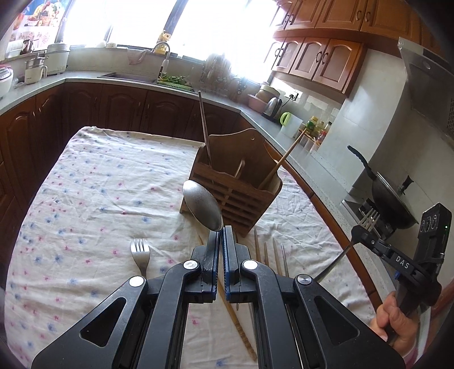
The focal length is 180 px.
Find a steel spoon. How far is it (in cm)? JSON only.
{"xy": [203, 205], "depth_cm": 10.8}
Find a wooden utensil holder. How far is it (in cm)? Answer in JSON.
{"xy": [235, 190], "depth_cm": 28.4}
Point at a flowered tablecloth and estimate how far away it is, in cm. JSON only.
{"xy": [99, 199], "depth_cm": 27.0}
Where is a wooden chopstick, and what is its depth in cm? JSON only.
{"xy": [281, 162], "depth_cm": 31.1}
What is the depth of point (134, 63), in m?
1.214
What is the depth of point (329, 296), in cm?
5.1
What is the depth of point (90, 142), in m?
0.377
